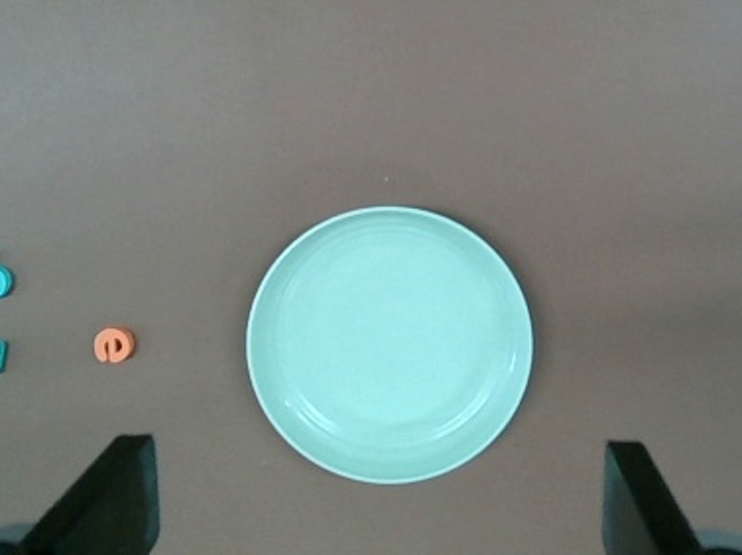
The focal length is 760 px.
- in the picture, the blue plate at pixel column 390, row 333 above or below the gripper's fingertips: above
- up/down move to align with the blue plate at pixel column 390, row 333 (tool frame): down 10 cm
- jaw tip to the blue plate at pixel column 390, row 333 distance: 39 cm
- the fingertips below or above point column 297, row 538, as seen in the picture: above
